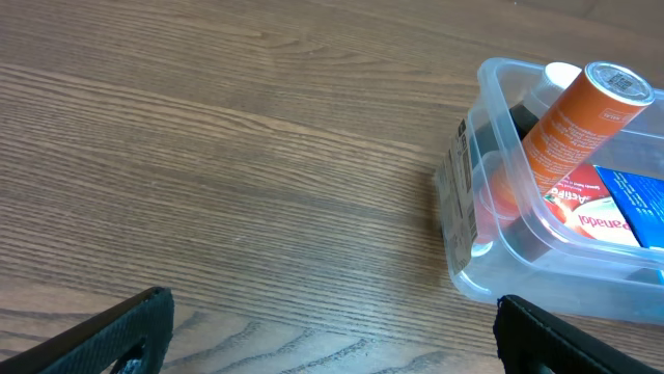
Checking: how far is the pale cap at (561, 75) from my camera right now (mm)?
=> Approx. 178 mm.
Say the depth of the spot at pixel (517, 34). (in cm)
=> Approx. 45.8 cm.
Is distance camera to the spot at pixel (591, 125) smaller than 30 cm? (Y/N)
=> Y.
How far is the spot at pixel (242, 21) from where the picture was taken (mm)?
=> Approx. 355 mm.
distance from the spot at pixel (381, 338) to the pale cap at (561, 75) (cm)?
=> Approx. 17.6 cm.
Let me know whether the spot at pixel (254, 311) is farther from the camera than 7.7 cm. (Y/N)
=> Y.
